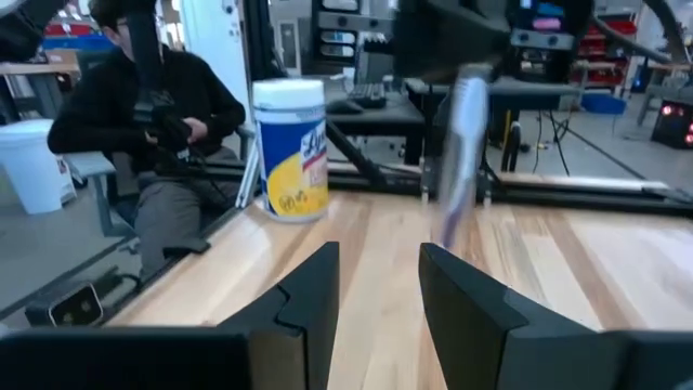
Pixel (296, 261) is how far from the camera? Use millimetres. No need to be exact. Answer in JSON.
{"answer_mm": 462}
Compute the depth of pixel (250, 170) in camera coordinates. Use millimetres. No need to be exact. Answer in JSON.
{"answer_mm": 634}
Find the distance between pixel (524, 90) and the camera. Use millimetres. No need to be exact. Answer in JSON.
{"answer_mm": 989}
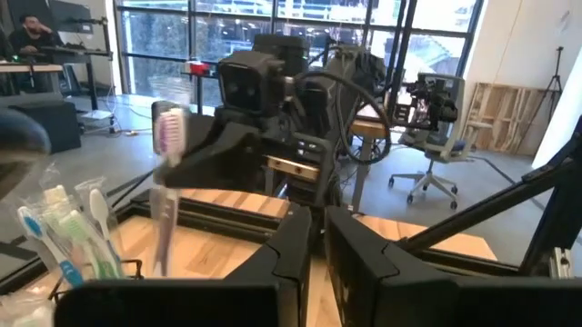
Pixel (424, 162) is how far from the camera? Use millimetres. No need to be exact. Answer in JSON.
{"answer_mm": 3679}
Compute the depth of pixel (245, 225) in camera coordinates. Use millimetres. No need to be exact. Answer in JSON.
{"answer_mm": 573}
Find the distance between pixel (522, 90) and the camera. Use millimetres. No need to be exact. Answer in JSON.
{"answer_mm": 3757}
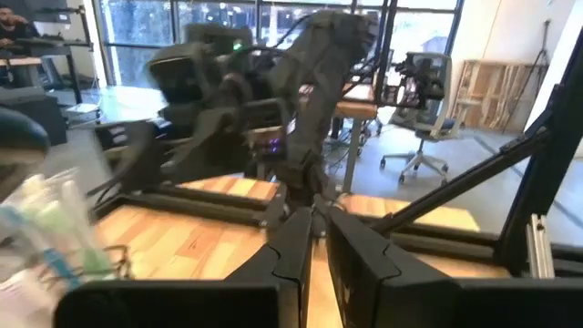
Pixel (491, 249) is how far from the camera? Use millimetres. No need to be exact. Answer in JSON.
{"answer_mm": 504}
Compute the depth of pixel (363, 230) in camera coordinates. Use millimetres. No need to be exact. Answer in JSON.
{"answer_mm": 84}
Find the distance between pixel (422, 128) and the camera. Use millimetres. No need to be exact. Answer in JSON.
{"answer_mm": 2540}
